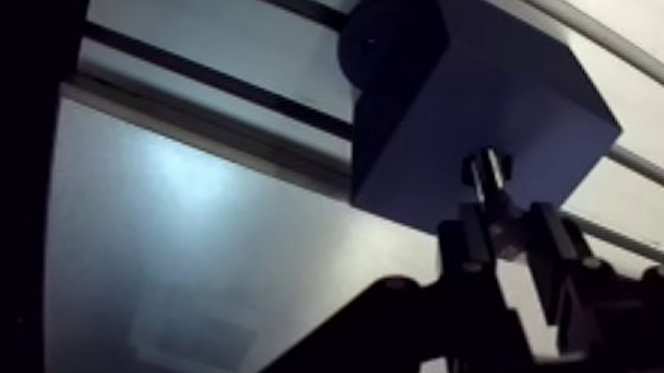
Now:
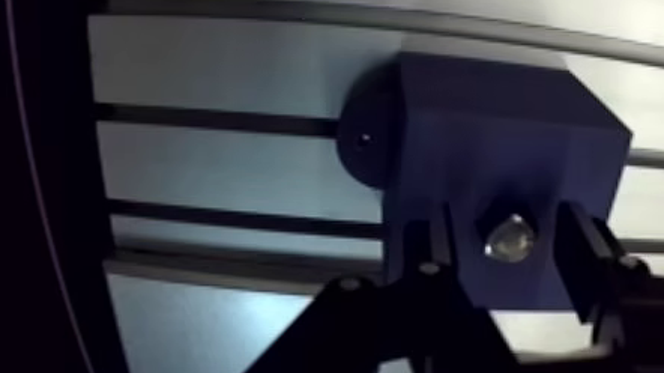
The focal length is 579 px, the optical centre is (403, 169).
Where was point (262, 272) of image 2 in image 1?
[217, 135]
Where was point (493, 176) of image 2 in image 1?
[495, 123]
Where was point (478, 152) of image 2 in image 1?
[492, 98]
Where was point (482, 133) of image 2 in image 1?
[503, 83]
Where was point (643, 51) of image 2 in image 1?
[634, 54]
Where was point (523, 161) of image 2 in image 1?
[525, 119]
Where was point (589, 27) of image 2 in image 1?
[601, 17]
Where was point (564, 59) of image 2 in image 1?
[567, 34]
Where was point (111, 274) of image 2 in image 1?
[67, 99]
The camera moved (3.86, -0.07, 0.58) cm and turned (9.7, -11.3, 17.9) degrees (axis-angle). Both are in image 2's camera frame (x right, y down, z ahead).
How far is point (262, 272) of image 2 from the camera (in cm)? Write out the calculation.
In image 1: (217, 135)
Lens distortion: too large to triangulate
Depth by eye ≈ 27.4 cm
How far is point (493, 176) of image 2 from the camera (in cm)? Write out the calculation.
In image 1: (495, 123)
Lens distortion: small
Without the rotation = (495, 123) rotated by (-9.7, 11.3, -17.9) degrees = (611, 174)
Shift in x = 611 − 493 = 118 px
Pixels from centre = 611 − 403 = 208 px
Depth = (focal length × move right − pixels from centre × move ahead) ÷ shift = (579 × 3.86 − 208 × 0.58) ÷ 118 = (2234.94 − 120.64) ÷ 118 = 2114.3 ÷ 118 = 17.9 cm
